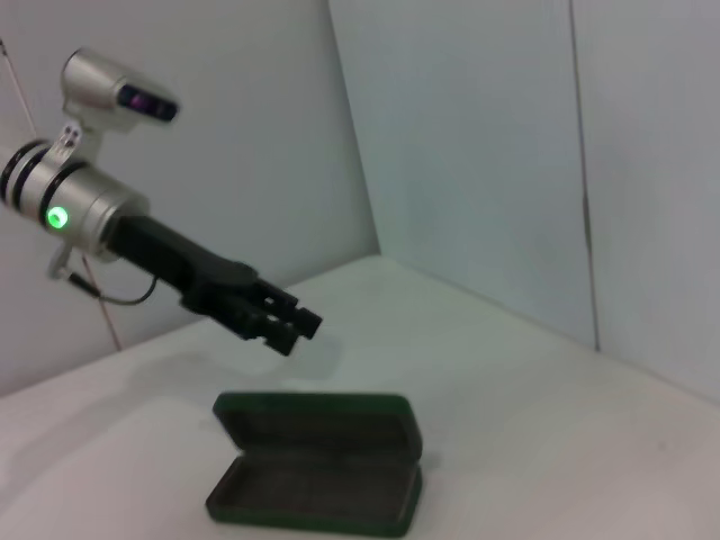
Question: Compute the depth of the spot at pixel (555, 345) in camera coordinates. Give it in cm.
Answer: 67.6

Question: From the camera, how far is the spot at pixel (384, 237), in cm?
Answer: 97.7

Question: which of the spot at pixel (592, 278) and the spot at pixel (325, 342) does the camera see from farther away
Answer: spot at pixel (325, 342)

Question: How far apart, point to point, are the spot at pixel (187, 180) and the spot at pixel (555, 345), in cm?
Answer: 47.5

